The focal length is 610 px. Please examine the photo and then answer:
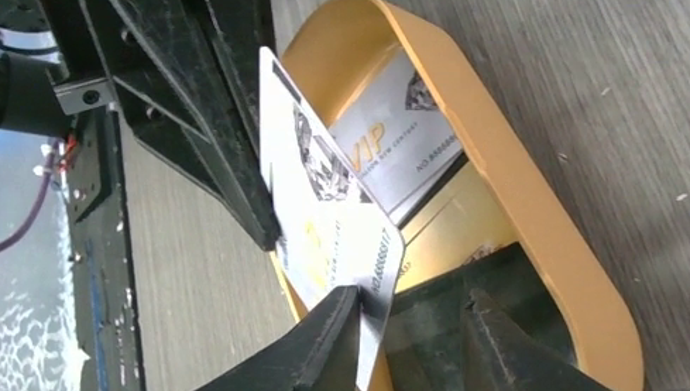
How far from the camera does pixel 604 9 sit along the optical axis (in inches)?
7.61

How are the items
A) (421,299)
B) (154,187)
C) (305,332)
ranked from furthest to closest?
(154,187) > (421,299) > (305,332)

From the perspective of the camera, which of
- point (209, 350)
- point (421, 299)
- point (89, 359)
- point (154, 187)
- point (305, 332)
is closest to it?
point (305, 332)

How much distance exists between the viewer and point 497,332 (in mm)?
106

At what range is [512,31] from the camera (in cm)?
22.1

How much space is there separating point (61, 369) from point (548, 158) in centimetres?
50.1

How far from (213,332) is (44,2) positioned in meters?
0.21

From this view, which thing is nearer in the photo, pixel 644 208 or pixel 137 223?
pixel 644 208

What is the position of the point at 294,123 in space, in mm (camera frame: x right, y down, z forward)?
(-11, -17, 146)

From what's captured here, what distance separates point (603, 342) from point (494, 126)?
0.08 metres

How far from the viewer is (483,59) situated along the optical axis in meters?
0.23

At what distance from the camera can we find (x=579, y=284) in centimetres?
15.7

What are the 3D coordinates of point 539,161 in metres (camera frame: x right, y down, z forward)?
(0.068, -0.012, 0.206)

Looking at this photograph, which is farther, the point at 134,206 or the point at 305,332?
the point at 134,206

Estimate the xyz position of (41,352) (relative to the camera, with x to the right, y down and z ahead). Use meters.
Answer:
(-0.282, 0.148, 0.601)

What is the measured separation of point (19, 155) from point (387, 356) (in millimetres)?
632

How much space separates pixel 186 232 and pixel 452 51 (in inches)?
9.58

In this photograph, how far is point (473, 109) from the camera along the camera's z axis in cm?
19.5

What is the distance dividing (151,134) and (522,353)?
170 millimetres

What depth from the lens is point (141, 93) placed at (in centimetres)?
20.9

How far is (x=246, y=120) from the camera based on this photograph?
185 mm

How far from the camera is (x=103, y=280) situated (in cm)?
50.8

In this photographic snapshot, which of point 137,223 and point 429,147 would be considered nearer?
point 429,147
